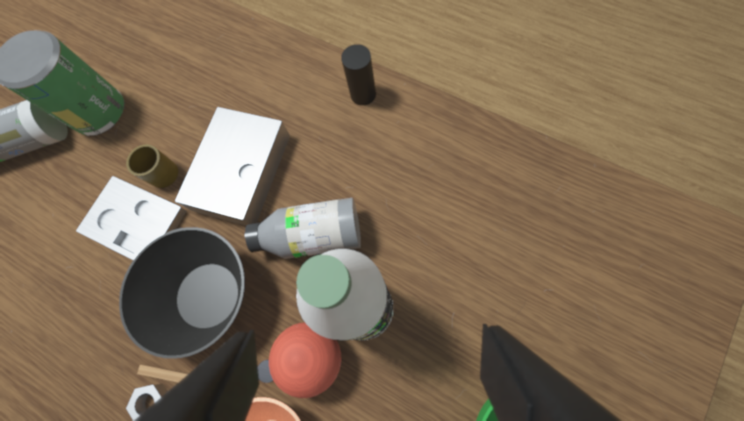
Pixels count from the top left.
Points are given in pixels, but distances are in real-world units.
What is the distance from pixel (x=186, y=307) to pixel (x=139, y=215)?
5 inches
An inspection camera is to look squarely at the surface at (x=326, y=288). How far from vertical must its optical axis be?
0 degrees
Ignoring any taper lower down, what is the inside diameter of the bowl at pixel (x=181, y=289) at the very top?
5 inches
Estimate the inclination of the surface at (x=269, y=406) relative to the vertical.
31 degrees
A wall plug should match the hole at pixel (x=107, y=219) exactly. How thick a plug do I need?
1 inch
